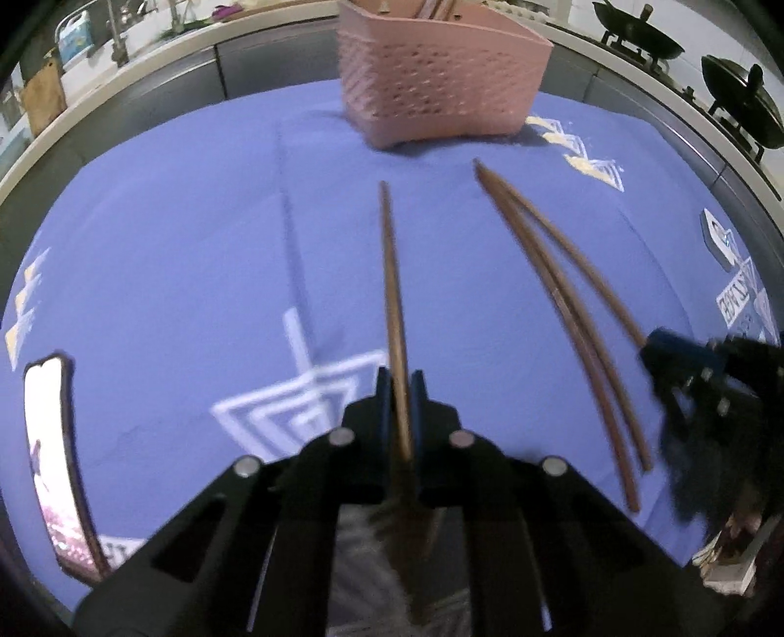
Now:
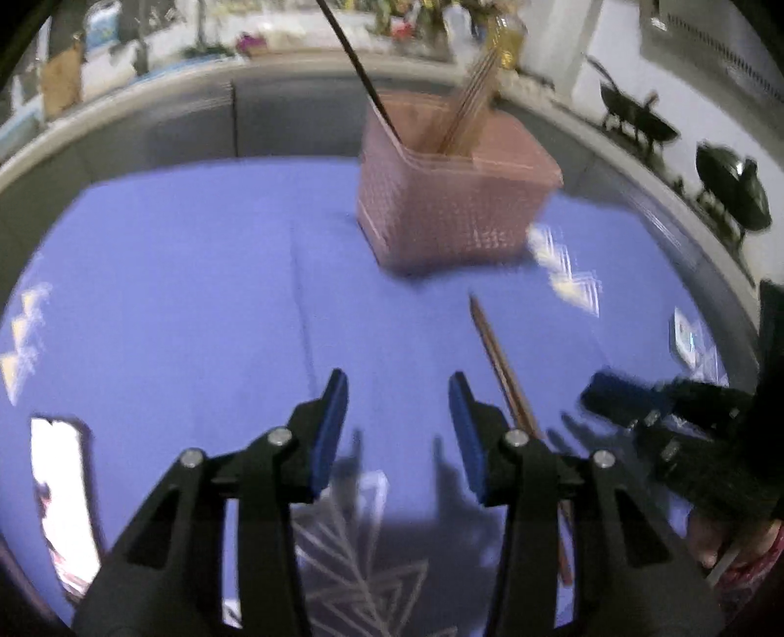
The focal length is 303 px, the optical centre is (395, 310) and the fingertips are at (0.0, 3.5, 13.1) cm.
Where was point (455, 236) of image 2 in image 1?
[447, 101]
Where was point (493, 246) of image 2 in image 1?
[493, 117]
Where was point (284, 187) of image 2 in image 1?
[269, 106]
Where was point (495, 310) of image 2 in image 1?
[505, 175]
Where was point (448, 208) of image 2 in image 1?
[431, 68]
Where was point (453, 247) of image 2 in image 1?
[448, 115]
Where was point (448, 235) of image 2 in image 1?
[439, 100]
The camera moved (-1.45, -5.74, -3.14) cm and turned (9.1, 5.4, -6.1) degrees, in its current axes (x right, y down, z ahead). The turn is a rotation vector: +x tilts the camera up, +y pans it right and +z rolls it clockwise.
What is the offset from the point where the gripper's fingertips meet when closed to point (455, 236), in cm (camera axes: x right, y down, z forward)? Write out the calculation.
Same point in image 1: (447, 101)
Lens distortion: too large to triangulate
Estimated depth ~ 23.5 cm
Right of the camera ~ 4.8 cm
Down from the camera ~ -5.9 cm
Offset = (right, down, depth) - fingertips = (4.8, -5.9, 23.5) - (0.0, 3.5, 13.1) = (4.8, -9.4, 10.4) cm
Would closing now pinch that exact spot? no
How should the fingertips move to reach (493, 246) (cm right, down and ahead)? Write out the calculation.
Same point in image 1: (493, 117)
Lens distortion: too large to triangulate
Estimated depth ~ 26.7 cm
Right of the camera ~ 9.1 cm
Down from the camera ~ -5.9 cm
Offset = (right, down, depth) - fingertips = (9.1, -5.9, 26.7) - (0.0, 3.5, 13.1) = (9.1, -9.4, 13.6) cm
Would closing now pinch that exact spot? no
